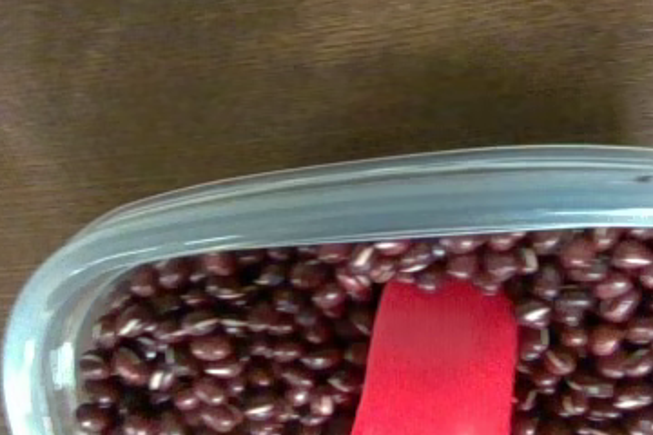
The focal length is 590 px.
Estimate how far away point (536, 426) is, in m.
0.134
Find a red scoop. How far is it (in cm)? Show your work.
Location: (430, 430)
Opposite edges: (366, 384), (509, 416)
Apparent size = sqrt((509 - 366)^2 + (416 - 384)^2) = 147 px
Actual size: about 3.1 cm
Distance from the camera = focal length * actual size / apparent size = 590 * 3.1 / 147 = 12.4 cm
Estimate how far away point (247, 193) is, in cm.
9.9
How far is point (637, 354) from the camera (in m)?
0.125
